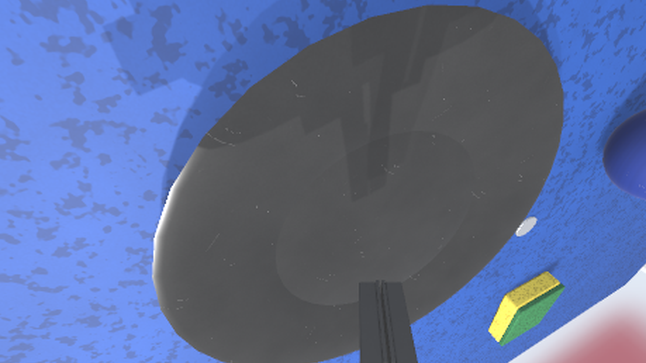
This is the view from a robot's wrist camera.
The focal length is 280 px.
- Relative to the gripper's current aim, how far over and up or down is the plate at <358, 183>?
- 0.8 cm to the left, then 3.3 cm up
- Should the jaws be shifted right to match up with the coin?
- Yes
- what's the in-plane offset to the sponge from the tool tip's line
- 19.1 cm to the right, then 17.6 cm down
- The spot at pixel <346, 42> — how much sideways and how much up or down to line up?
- 1.3 cm to the left, then 8.9 cm up
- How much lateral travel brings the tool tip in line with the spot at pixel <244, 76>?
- 4.5 cm to the left
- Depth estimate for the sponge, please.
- 33.2 cm
